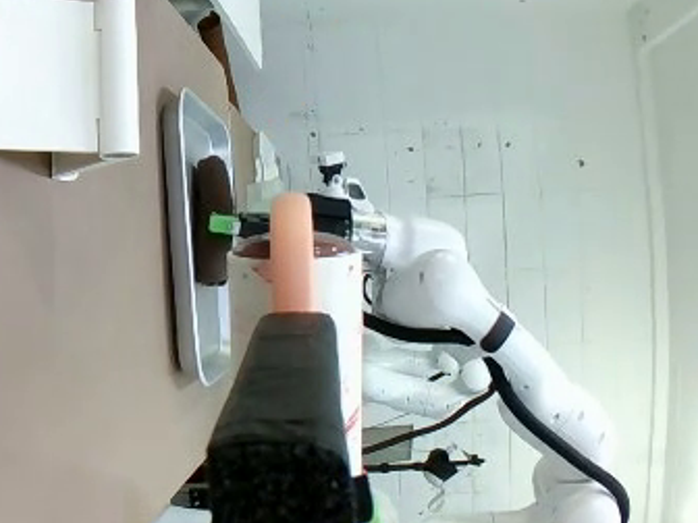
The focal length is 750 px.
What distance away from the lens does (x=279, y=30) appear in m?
4.388

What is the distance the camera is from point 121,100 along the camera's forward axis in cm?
45.2

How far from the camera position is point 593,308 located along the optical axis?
4109 millimetres

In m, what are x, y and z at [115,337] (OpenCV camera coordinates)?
(-0.210, 0.068, 0.656)

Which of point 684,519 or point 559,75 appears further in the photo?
point 559,75

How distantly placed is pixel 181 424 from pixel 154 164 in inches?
12.12

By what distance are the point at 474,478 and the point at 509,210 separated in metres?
1.508

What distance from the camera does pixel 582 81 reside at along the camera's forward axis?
4.104 metres

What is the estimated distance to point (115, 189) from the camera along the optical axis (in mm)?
680

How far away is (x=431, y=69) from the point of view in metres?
4.255

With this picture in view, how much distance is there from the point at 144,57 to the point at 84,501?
1.583 ft

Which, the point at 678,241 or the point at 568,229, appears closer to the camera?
the point at 678,241

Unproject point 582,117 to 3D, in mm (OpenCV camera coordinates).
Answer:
(1340, -816, 4116)

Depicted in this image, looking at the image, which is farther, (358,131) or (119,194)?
(358,131)

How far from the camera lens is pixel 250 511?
94 mm

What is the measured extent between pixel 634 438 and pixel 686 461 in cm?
47.2

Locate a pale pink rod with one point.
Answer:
[291, 233]

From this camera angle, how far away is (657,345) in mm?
4005
